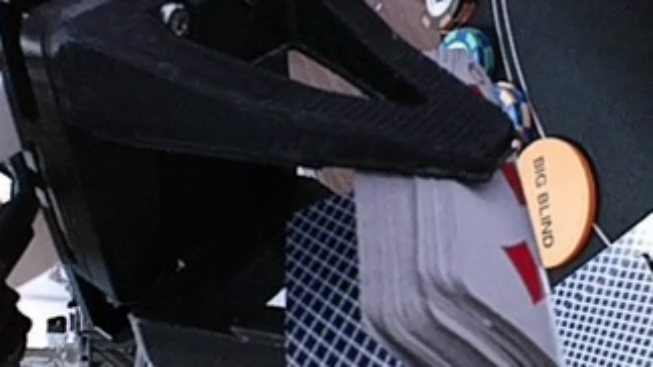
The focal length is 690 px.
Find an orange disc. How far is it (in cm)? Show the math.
Pixel: (561, 190)
Edges: (548, 138), (576, 256)
Size in the image = √((576 - 548)² + (256 - 138)²) = 121 px
Physical size ≈ 4.6 cm
Depth = focal length × physical size / size in the image = 690 × 4.6 / 121 = 26.2 cm
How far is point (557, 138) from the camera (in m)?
0.255
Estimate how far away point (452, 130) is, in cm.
11.1
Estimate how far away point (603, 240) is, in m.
0.228
